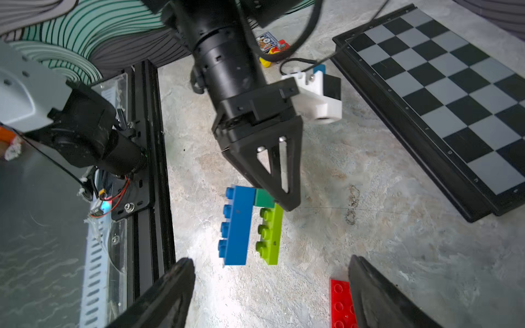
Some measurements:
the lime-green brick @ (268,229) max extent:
0.05 meters
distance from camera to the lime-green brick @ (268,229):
0.17 meters
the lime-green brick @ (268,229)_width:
0.02 meters
